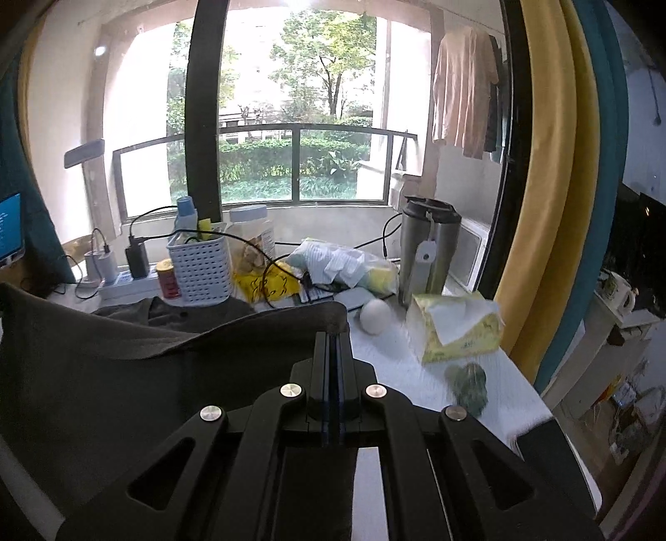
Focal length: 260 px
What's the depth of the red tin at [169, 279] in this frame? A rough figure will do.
0.38 m
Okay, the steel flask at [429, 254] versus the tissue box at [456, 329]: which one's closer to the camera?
The tissue box
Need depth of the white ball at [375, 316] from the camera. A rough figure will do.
0.32 m
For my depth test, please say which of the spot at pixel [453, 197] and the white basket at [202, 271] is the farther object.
The spot at pixel [453, 197]
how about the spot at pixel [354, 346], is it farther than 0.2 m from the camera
Yep
